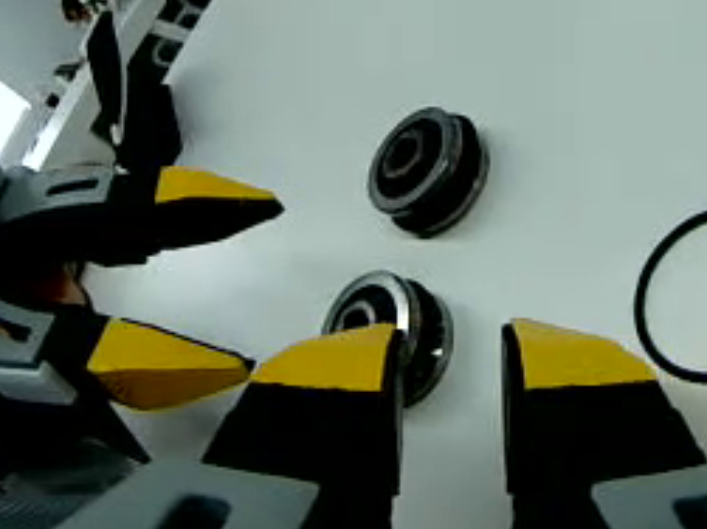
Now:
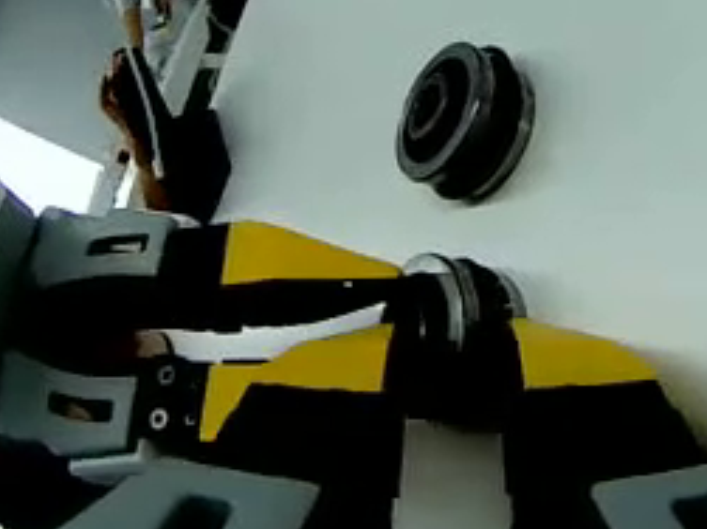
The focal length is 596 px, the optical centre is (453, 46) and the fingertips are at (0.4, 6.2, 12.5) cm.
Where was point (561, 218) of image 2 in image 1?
[489, 260]
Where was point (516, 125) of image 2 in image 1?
[472, 183]
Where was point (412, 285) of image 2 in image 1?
[367, 294]
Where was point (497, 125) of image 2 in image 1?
[457, 181]
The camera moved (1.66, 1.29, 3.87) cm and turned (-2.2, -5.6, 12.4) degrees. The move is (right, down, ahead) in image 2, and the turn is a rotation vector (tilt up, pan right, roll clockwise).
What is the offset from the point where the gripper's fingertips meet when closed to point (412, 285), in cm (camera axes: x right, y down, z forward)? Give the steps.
In image 1: (367, 294)
Lens distortion: large, but it mostly cancels out here
With the camera's turn undone = (367, 294) rotated by (2.2, 5.6, -12.4) degrees = (478, 273)
Disparity in x = 478 − 412 = 66 px
Pixels from centre = 478 − 453 = 25 px
Depth = (focal length × move right − pixels from centre × move ahead) / disparity = (596 × 1.66 − 25 × 3.87) / 66 = (989.36 − 96.75) / 66 = 892.61 / 66 = 13.5 cm
Right of the camera ≈ -1.0 cm
Down from the camera ≈ 5.7 cm
Offset = (right, down, depth) − fingertips = (-1.0, 5.7, 13.5) − (0.4, 6.2, 12.5) = (-1.4, -0.5, 1.0) cm
Would the fingertips close on that exact spot? maybe
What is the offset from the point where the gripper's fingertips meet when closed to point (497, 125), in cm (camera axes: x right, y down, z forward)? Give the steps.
In image 1: (457, 181)
Lens distortion: small
With the camera's turn undone = (457, 181) rotated by (2.2, 5.6, -12.4) degrees = (541, 148)
Disparity in x = 541 − 497 = 44 px
Pixels from centre = 541 − 453 = 88 px
Depth = (focal length × move right − pixels from centre × move ahead) / disparity = (596 × 1.66 − 88 × 3.87) / 44 = (989.36 − 340.56) / 44 = 648.8 / 44 = 14.7 cm
Right of the camera = (x − centre x) × depth / focal length = (497 − 453) × 14.7 / 596 = 1.1 cm
Down from the camera = (y − centre y) × depth / focal length = (125 − 46) × 14.7 / 596 = 1.9 cm
Offset = (right, down, depth) − fingertips = (1.1, 1.9, 14.7) − (0.4, 6.2, 12.5) = (0.7, -4.3, 2.2) cm
Would the fingertips close on that exact spot? no
